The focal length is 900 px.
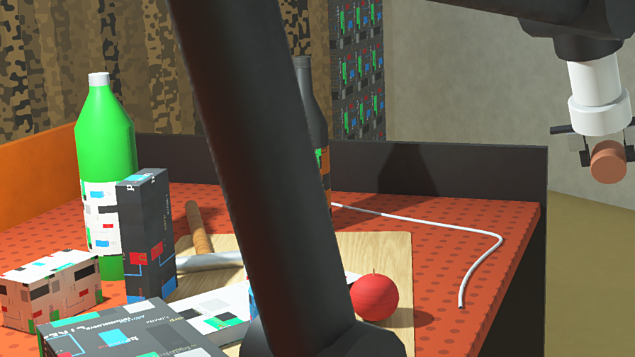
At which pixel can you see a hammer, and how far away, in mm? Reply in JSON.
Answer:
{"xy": [203, 248], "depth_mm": 1411}

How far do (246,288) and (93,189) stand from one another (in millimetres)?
287

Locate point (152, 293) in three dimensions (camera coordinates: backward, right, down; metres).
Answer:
(-1.240, -0.228, 0.159)

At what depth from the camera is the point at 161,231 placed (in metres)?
1.266

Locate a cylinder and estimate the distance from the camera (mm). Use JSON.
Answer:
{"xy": [608, 162], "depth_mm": 1154}

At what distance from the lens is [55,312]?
1210mm

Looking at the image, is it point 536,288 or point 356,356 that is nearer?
point 356,356

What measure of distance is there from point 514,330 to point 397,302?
0.668m

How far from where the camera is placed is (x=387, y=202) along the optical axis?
1.713 m

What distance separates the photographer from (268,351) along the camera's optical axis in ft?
2.609

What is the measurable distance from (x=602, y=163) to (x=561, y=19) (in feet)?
0.777

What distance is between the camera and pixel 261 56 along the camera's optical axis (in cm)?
65.7

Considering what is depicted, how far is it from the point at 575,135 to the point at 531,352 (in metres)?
0.715

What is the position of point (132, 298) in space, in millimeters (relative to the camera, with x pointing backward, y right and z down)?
(-1241, -255, 166)

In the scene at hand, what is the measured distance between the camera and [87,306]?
1.260 m

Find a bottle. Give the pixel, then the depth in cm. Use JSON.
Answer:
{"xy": [104, 170], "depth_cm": 132.4}

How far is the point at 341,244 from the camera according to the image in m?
1.479

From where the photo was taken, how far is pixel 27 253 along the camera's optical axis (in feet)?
4.969

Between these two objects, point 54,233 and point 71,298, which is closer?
point 71,298

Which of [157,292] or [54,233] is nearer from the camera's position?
[157,292]
